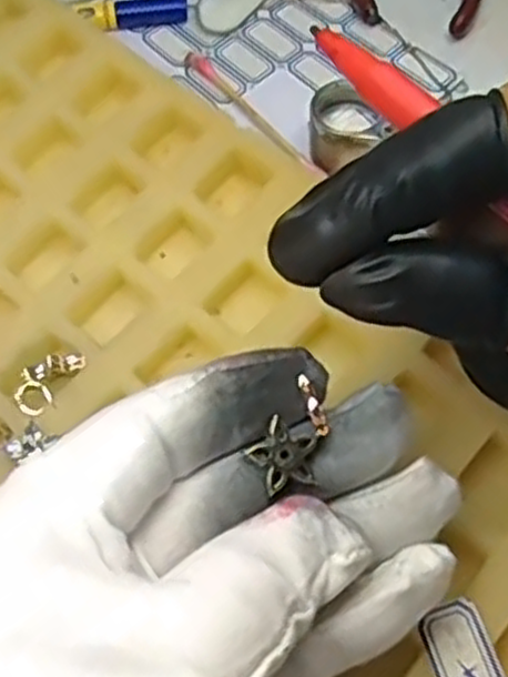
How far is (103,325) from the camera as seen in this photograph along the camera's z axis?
22.7 cm

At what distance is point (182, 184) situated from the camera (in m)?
0.237

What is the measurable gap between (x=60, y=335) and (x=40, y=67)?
0.093 meters

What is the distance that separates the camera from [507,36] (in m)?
0.294

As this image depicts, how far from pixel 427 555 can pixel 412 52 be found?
0.185 metres

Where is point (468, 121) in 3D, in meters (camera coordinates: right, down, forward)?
(0.037, -0.037, 0.141)

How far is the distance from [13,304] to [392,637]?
128 mm

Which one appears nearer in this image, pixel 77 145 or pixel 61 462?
pixel 61 462

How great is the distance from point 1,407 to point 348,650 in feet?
0.343

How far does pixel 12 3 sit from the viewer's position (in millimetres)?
267

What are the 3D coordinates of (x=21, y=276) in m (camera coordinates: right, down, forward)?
(-0.065, -0.017, 0.231)

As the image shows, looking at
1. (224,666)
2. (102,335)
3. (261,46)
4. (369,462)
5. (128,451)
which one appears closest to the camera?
(224,666)

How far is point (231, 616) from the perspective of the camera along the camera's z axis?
13.5 cm

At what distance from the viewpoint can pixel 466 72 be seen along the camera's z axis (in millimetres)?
285

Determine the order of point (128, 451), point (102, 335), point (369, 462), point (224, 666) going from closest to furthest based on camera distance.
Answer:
point (224, 666)
point (128, 451)
point (369, 462)
point (102, 335)

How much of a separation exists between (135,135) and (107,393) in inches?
3.19

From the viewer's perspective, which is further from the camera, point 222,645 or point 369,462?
point 369,462

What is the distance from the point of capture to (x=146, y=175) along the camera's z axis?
0.792 feet

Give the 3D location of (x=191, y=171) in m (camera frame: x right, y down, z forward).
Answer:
(-0.018, -0.048, 0.238)

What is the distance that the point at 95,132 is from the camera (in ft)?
0.814

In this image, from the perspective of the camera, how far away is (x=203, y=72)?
28.3cm

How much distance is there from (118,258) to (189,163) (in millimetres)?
36

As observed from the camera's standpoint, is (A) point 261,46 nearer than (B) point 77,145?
No
